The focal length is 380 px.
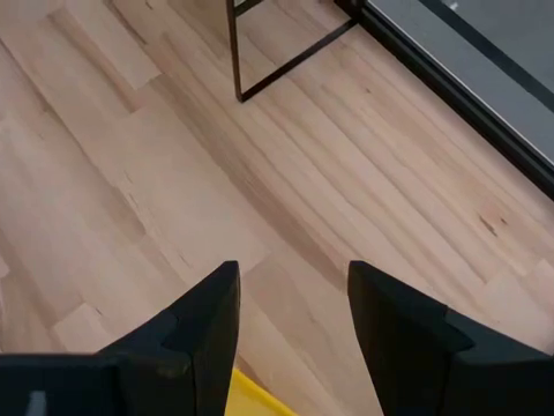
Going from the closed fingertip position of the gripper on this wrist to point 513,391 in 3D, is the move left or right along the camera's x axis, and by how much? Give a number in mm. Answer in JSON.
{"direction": "right", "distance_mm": 24}

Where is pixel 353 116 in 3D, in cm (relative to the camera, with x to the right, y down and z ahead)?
(9.5, -11.4, 47.1)

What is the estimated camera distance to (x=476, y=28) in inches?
61.79

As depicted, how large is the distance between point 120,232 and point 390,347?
387 millimetres

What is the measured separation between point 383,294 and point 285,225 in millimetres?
341

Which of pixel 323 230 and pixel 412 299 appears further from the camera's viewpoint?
pixel 323 230

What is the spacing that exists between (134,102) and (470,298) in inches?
17.88

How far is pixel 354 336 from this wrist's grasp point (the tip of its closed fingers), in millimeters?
314

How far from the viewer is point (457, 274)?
41.8 cm

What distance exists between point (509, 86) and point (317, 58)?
1336 millimetres

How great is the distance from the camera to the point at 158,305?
1.282 feet

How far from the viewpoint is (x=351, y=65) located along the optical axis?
494 millimetres

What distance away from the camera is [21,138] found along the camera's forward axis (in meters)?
0.441

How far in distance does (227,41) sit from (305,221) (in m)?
0.266

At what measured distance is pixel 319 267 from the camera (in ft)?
1.353

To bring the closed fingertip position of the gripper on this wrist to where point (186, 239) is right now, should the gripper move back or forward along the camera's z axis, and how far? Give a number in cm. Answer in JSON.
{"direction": "forward", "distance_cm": 30.4}

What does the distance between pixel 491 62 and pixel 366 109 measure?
1.356m

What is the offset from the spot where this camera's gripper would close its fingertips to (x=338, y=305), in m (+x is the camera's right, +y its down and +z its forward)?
(0.059, 0.085, 0.292)

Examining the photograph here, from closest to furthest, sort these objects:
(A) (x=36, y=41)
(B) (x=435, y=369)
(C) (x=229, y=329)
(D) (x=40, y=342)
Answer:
(B) (x=435, y=369), (C) (x=229, y=329), (D) (x=40, y=342), (A) (x=36, y=41)

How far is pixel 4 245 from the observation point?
40.1 cm

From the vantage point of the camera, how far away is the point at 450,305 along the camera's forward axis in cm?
40.8

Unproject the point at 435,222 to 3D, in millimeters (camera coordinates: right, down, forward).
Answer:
(181, 17, 435)

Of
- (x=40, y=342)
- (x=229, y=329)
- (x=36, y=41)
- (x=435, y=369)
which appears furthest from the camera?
(x=36, y=41)

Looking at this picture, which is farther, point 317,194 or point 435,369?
point 317,194

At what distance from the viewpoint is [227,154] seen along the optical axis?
447 millimetres

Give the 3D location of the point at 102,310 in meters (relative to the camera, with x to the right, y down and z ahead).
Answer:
(-0.184, 0.108, 0.386)

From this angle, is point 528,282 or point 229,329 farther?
point 528,282
